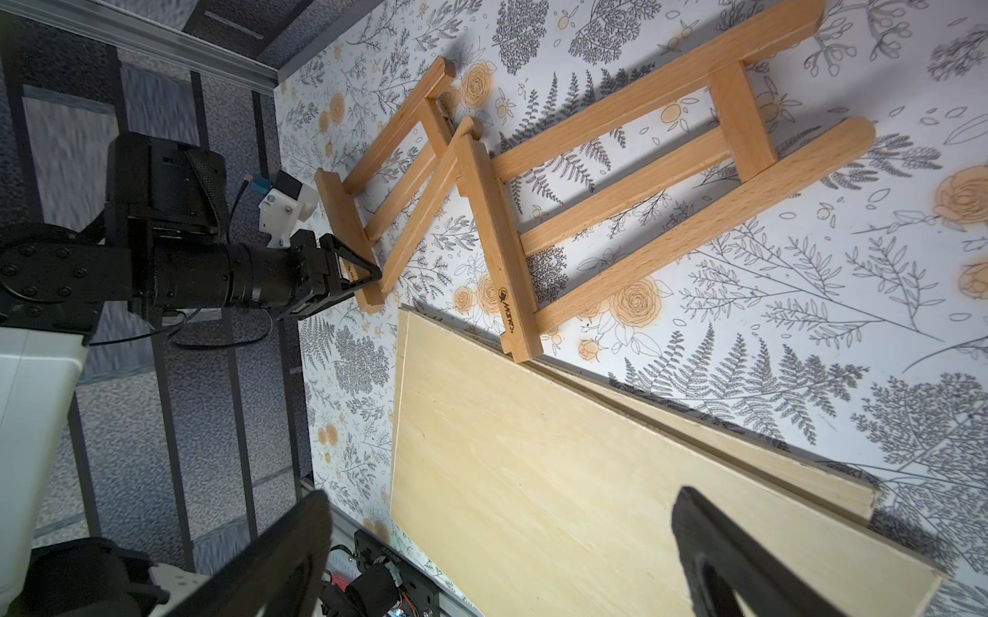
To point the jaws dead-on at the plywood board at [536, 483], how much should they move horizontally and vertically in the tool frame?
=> Move the gripper 3.6 centimeters right and 21.2 centimeters down.
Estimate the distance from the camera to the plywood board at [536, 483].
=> That's 34.8 centimeters.
